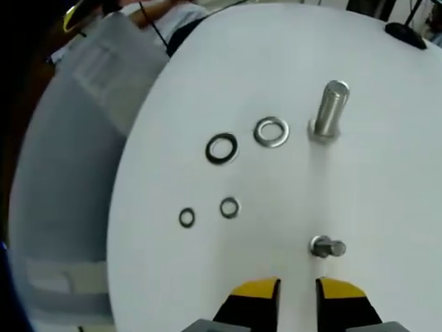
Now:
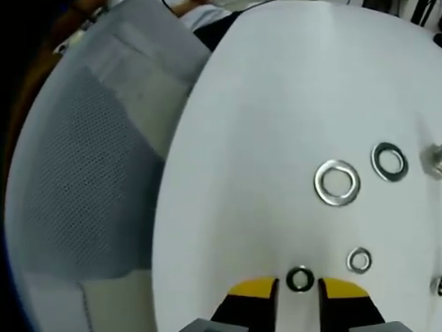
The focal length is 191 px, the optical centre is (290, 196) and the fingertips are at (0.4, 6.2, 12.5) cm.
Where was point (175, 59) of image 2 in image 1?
[144, 65]
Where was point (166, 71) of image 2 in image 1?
[138, 74]
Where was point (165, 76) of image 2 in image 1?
[135, 79]
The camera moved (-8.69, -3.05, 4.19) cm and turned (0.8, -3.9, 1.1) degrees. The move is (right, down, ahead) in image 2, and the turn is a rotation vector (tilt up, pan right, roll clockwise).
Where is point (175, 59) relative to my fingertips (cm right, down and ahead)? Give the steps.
Match in image 1: (144, 65)
Lens distortion: too large to triangulate
Depth by eye ≈ 15.4 cm
Right of the camera ≈ -13.8 cm
Down from the camera ≈ -16.4 cm
From the fingertips = (right, down, depth) − fingertips = (-13.8, -16.4, 15.4) − (0.4, 6.2, 12.5) = (-14.2, -22.6, 2.9) cm
If I closed now, would that point be between the fingertips? no
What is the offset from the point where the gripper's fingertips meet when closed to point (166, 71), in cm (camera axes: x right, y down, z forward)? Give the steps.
Match in image 1: (138, 74)
Lens distortion: too large to triangulate
Depth by eye ≈ 15.0 cm
Right of the camera ≈ -14.3 cm
Down from the camera ≈ -14.4 cm
From the fingertips = (right, down, depth) − fingertips = (-14.3, -14.4, 15.0) − (0.4, 6.2, 12.5) = (-14.7, -20.6, 2.5) cm
If I closed now, would that point be between the fingertips? no
